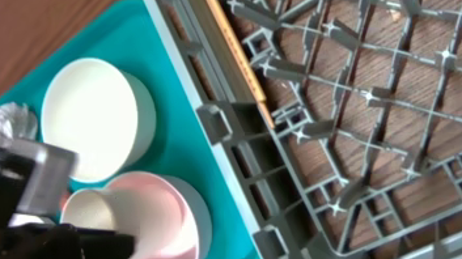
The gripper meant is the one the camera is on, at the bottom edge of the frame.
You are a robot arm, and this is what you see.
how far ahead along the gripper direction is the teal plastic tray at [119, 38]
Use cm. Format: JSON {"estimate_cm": 36.5}
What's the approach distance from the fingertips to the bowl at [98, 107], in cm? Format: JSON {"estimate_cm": 30.0}
